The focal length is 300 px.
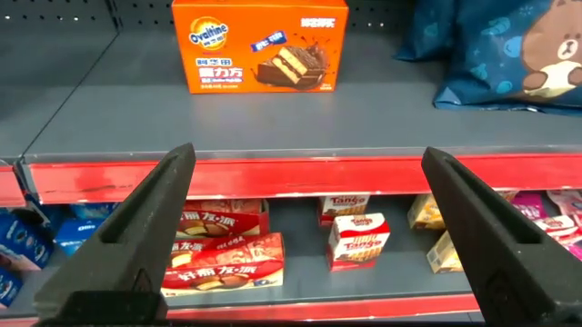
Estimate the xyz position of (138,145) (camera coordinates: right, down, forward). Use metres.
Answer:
(-0.142, -0.015, 0.277)

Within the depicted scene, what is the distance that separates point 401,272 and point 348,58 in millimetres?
453

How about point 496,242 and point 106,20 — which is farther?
point 106,20

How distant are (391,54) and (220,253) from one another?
1.377 ft

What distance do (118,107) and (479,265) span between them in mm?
346

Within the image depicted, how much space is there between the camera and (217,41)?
297mm

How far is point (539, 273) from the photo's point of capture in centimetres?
6.8

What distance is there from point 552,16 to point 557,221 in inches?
17.80

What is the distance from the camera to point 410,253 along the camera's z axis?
65.0 cm

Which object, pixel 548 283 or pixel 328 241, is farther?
pixel 328 241

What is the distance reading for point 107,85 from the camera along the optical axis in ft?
1.140

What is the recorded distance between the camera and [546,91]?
1.025 ft

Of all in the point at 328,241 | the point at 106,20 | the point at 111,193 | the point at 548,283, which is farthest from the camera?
the point at 328,241

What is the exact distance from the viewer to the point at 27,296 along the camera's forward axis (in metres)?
0.545

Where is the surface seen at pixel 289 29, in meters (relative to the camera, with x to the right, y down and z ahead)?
(-0.002, -0.130, 0.293)

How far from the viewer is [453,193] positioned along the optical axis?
10.1 centimetres

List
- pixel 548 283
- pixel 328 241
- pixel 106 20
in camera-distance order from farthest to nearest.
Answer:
pixel 328 241 → pixel 106 20 → pixel 548 283

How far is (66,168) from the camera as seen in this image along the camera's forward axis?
0.265m

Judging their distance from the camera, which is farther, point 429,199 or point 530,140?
point 429,199

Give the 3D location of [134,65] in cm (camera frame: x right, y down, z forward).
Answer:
(-20.1, -12.2, 38.0)

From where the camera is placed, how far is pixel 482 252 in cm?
8.5

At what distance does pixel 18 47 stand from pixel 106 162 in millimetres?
289

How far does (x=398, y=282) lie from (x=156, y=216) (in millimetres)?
628
